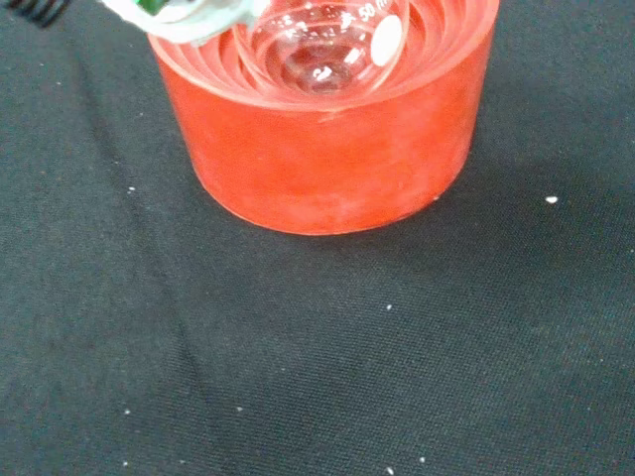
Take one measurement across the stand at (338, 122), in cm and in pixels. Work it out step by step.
True span ≈ 8.2 cm
Edges: (187, 143), (478, 103)
Apparent span = √((478 - 187)² + (143 - 103)²) = 294 px
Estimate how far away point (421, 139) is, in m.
0.154
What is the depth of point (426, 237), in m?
0.172
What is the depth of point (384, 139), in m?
0.148
